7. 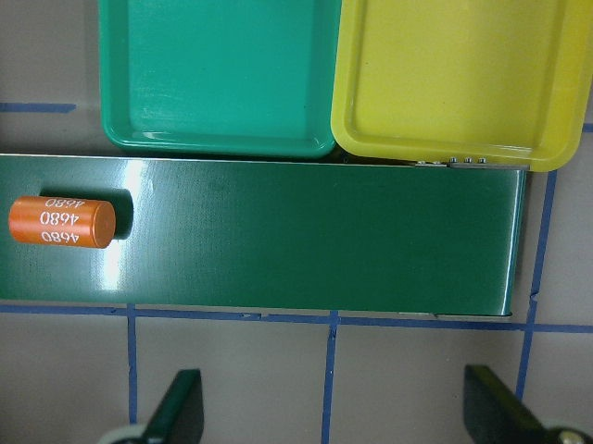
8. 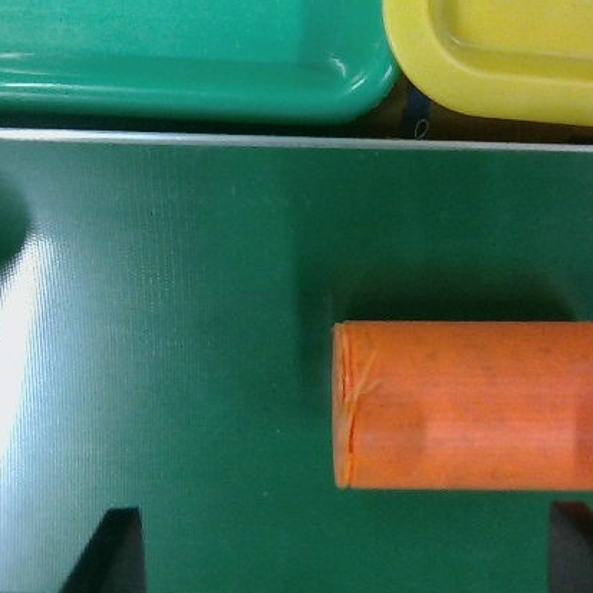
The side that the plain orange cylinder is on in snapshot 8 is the right.
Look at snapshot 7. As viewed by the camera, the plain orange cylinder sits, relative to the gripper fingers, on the left.
